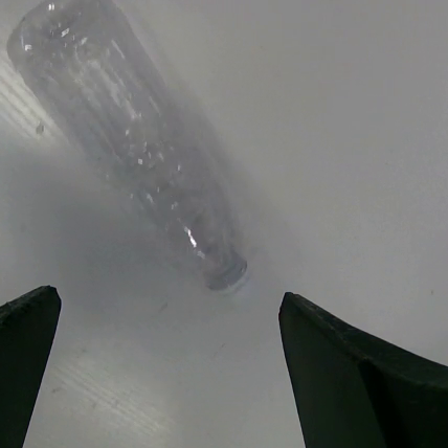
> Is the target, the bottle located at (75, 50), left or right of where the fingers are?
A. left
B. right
A.
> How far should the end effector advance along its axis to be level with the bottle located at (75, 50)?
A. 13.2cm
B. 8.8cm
A.
